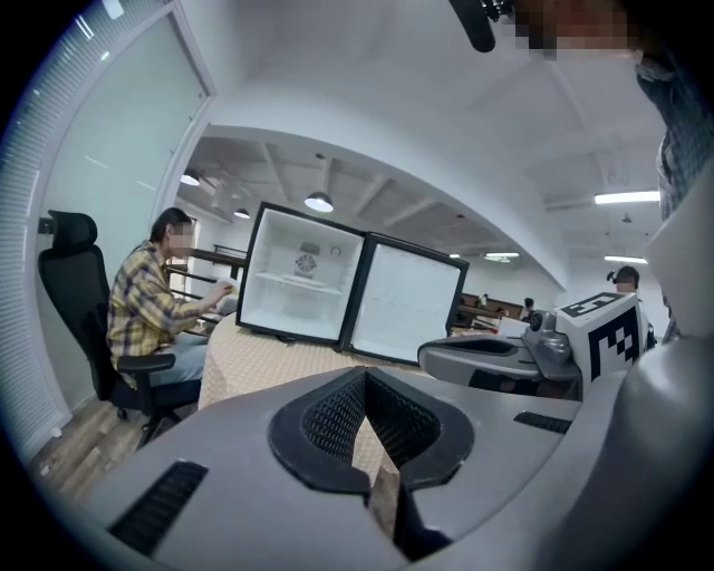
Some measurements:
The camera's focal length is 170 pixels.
camera range to pixel (411, 319): 61.3 cm.
pixel (480, 192) depth (from camera): 168.9 cm.
farther target (pixel (358, 383), pixel (472, 397)): Pixel (358, 383).
